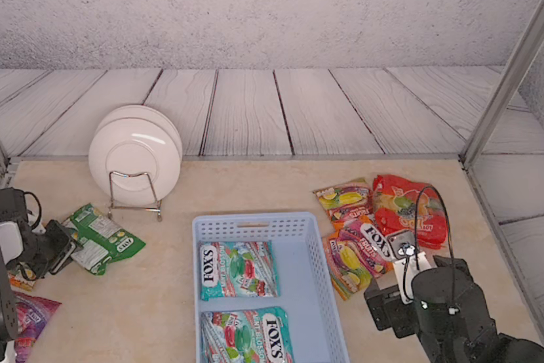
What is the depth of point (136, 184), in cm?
105.0
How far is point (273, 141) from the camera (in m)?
1.228
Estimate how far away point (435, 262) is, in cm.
71.2
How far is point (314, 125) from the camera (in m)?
1.198
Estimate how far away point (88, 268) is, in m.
1.005
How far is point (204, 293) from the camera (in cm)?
97.1
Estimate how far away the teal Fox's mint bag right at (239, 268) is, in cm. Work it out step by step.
Opposite edges: (237, 239), (241, 296)
True size: about 12.3 cm
Size in the image = sqrt((241 - 237)^2 + (296 - 239)^2) = 57 px
Focal length: about 490 px
Distance from the camera = focal length * true size / size in the image = 490 * 12.3 / 57 = 105.7 cm
